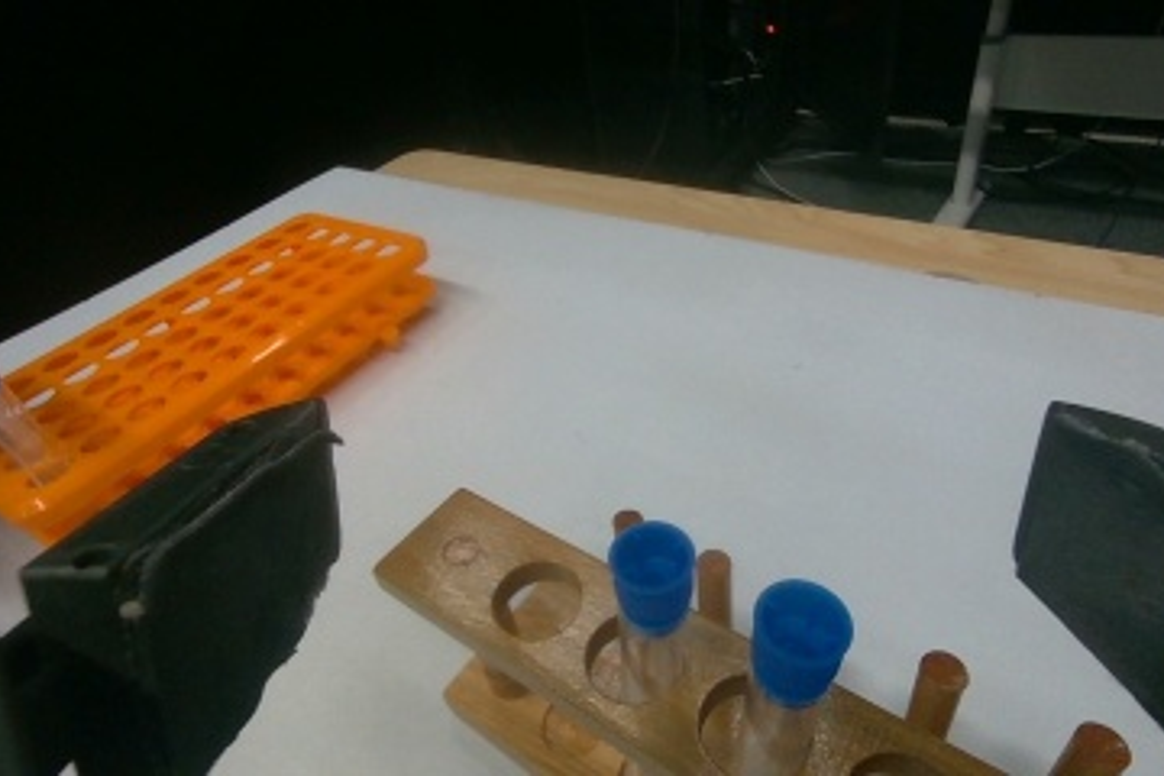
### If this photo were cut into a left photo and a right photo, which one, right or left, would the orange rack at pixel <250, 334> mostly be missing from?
right

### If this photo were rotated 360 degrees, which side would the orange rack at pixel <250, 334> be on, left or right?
left

